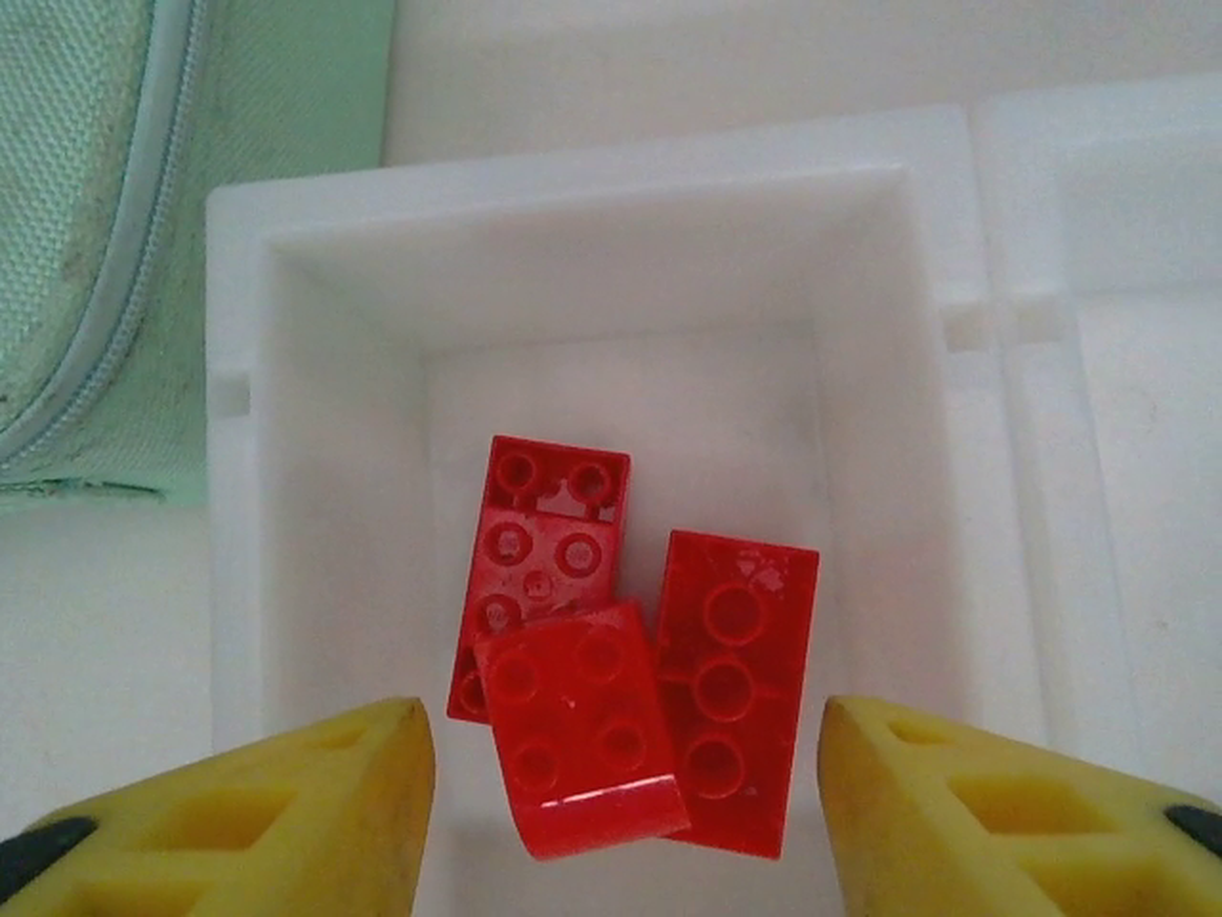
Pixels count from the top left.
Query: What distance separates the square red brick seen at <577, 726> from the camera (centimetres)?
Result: ~13.7 centimetres
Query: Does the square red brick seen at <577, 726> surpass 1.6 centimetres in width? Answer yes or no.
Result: Yes
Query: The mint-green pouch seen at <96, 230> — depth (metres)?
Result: ~0.110 metres
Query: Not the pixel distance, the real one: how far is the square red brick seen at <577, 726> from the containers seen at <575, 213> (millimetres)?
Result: ~90 millimetres
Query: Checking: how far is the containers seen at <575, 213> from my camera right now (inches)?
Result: ~4.6 inches
